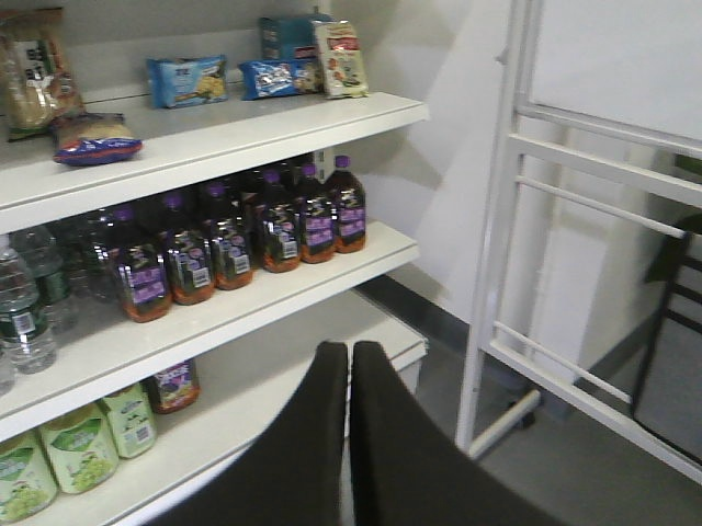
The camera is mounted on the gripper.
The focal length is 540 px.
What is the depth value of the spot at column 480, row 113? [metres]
1.182 metres
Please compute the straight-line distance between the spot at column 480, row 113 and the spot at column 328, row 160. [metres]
0.352 metres
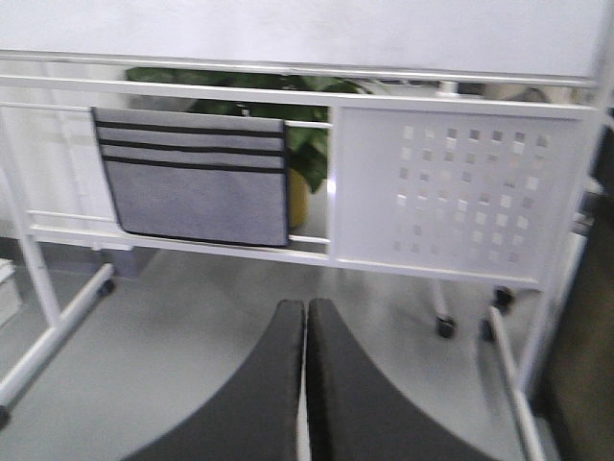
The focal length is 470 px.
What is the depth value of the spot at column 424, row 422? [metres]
0.068 metres
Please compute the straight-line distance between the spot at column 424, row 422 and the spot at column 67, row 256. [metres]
1.765 metres
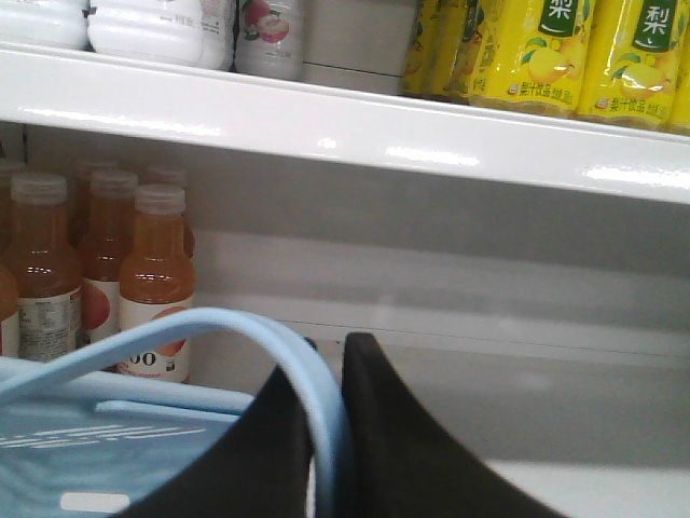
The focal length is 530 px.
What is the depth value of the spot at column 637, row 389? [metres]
0.655 metres
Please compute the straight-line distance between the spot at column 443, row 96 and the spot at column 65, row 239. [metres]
0.347 metres
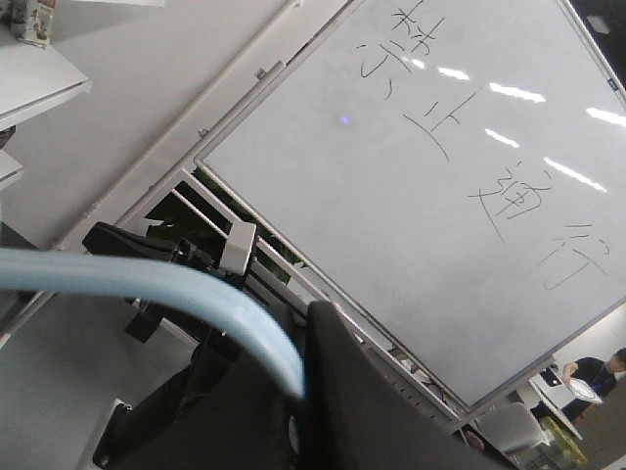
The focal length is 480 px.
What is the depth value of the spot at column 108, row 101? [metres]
1.430 metres
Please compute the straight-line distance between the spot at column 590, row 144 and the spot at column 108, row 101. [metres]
1.319 metres
